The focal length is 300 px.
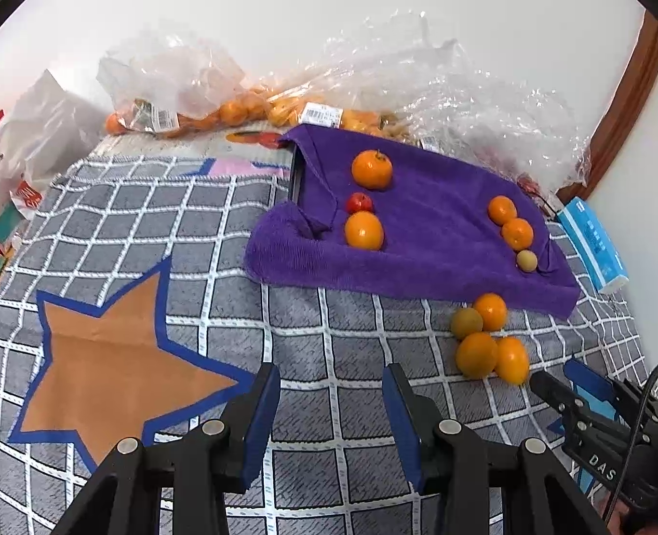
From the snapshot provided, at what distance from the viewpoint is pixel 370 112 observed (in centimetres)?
39.5

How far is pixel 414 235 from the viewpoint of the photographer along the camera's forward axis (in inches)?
11.02

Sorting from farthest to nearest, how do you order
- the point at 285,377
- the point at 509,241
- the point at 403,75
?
1. the point at 403,75
2. the point at 509,241
3. the point at 285,377

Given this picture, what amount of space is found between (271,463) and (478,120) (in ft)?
1.477

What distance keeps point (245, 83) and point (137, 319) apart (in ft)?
1.320

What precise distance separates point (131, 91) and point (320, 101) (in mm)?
249

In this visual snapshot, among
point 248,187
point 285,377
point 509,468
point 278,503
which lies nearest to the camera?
point 509,468

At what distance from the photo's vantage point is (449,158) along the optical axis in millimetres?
358

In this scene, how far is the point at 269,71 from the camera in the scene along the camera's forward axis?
1.257ft

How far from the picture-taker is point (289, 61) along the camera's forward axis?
0.364 m

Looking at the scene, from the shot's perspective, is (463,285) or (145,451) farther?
(463,285)

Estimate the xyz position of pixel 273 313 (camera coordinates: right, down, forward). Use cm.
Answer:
(-3.8, 3.1, 19.8)

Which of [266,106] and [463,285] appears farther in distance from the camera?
[266,106]

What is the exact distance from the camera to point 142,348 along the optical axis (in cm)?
15.7

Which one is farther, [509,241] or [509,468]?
[509,241]

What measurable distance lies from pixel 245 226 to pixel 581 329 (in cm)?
38.8

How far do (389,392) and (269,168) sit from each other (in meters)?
0.272

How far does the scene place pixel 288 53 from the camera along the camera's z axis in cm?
36.5

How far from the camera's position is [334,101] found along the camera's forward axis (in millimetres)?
372

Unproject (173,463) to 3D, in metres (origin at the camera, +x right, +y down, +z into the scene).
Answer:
(-0.043, 0.052, 0.059)

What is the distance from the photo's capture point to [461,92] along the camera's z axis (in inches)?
13.41

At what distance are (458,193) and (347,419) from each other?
313 millimetres

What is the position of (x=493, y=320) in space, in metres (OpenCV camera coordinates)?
(0.136, 0.041, 0.216)
